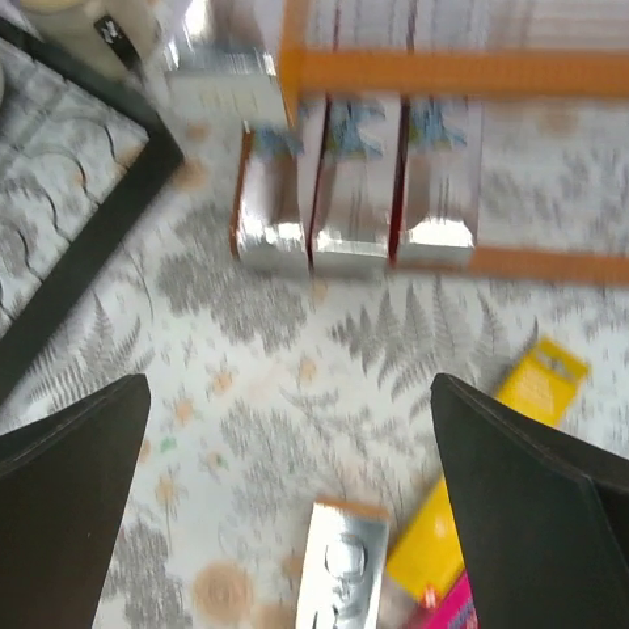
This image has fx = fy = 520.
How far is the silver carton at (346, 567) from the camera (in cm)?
30.3
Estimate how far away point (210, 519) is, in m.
0.356
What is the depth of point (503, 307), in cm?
35.8
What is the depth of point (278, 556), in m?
0.346
